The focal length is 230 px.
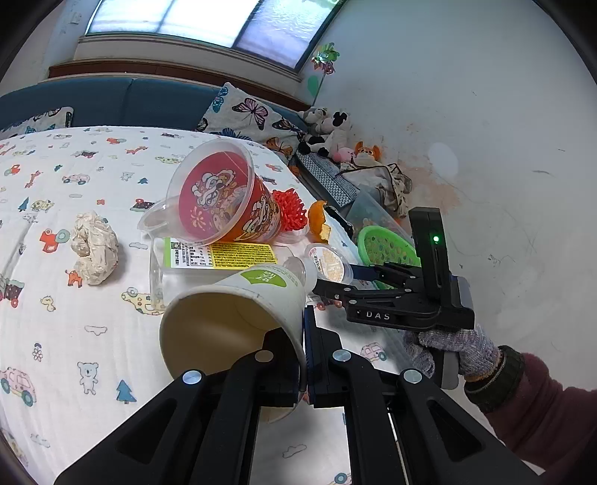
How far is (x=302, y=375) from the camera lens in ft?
0.266

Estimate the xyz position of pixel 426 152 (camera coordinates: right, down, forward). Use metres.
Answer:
(0.658, -0.519, 0.964)

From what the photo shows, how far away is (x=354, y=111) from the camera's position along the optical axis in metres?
1.278

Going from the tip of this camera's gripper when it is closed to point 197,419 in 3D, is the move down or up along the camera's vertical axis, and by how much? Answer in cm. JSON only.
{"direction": "down", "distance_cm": 1.7}

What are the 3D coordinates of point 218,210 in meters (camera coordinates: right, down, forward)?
(-0.066, -0.036, 0.180)

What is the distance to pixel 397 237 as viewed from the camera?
1.770 feet

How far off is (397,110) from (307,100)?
0.865m

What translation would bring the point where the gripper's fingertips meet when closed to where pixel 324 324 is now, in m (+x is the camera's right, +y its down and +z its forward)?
(0.030, 0.044, 0.119)

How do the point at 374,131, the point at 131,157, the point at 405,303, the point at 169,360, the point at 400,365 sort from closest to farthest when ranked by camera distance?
the point at 169,360 → the point at 405,303 → the point at 400,365 → the point at 131,157 → the point at 374,131

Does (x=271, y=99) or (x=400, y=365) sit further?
(x=271, y=99)

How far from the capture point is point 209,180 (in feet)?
0.635

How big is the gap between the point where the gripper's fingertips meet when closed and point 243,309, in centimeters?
3.8

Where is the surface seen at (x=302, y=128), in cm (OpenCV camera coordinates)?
(2.7, -81.5, 133.3)

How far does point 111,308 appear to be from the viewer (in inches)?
5.70

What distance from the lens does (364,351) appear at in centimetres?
24.4

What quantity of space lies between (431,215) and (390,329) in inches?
7.48

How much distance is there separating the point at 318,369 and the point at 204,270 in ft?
0.390

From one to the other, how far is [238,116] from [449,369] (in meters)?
1.263

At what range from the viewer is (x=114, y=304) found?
5.85 inches

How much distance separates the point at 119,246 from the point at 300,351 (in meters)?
0.220

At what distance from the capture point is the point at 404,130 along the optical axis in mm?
1039

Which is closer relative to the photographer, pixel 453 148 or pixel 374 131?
pixel 453 148

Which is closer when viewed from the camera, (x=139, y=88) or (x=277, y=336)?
(x=277, y=336)

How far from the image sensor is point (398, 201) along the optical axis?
1029mm

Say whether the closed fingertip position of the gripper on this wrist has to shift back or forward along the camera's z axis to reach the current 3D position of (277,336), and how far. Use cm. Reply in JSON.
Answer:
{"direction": "back", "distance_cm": 3.3}

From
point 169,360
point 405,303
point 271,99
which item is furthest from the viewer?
point 271,99

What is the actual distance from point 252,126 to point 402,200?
858 millimetres
